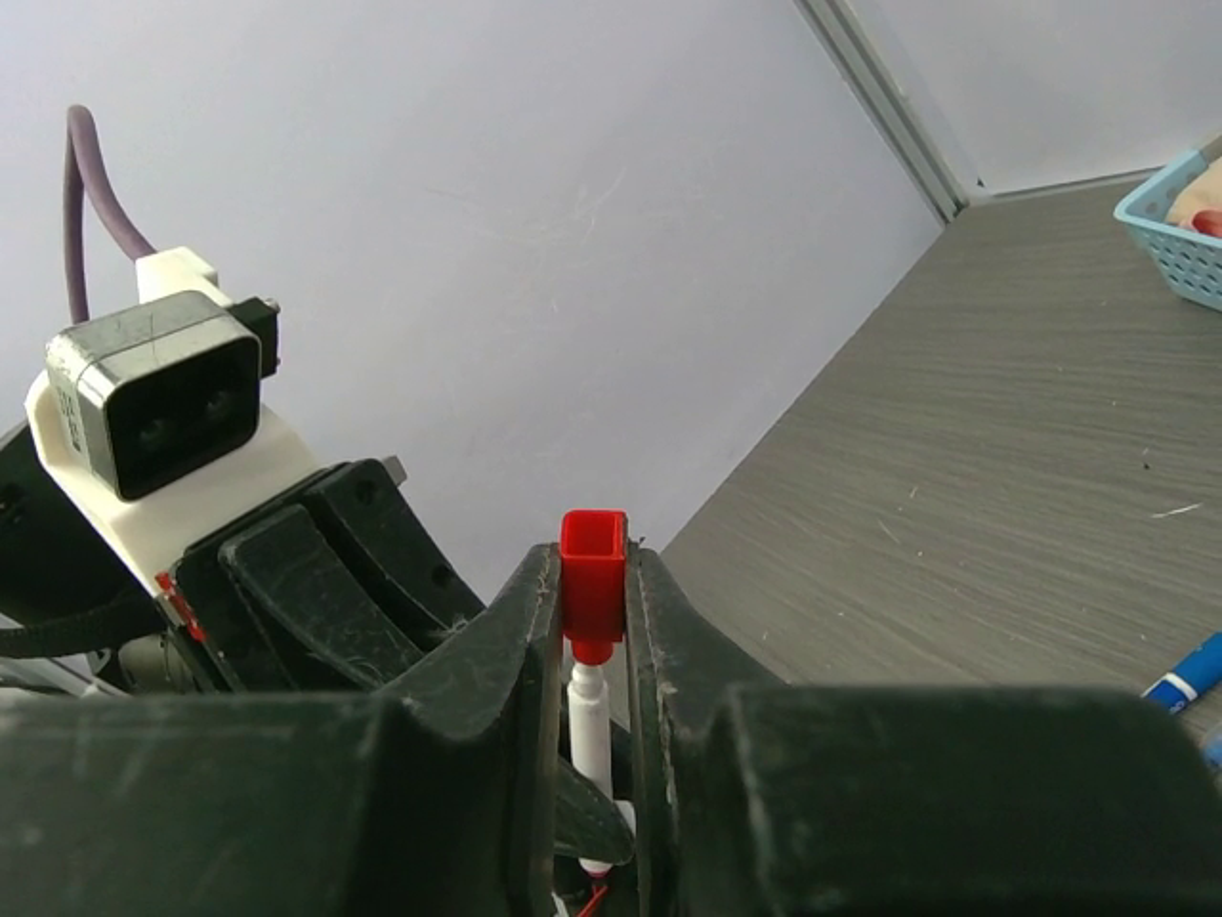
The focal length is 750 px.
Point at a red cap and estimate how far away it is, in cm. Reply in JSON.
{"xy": [592, 533], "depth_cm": 13.9}
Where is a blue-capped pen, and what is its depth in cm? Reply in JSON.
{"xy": [1198, 669], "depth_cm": 36.0}
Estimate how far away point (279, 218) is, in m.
0.687
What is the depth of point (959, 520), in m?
0.551
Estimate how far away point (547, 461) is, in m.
0.810
